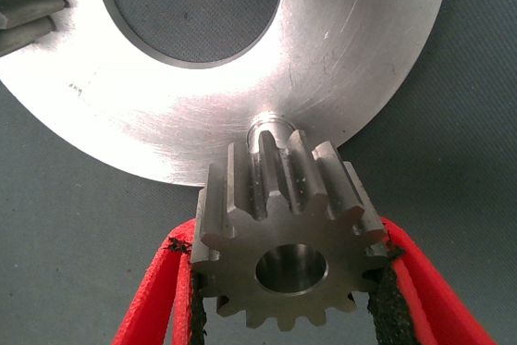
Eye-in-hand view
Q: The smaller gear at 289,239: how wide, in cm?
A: I'd estimate 4.7cm.
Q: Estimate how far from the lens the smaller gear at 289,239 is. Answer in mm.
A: Depth: 72mm.
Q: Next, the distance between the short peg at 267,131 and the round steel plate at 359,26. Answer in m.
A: Around 0.041m.
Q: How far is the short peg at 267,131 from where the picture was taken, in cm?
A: Approximately 9.3cm.
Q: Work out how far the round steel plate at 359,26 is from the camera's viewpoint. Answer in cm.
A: It's 10.2cm away.
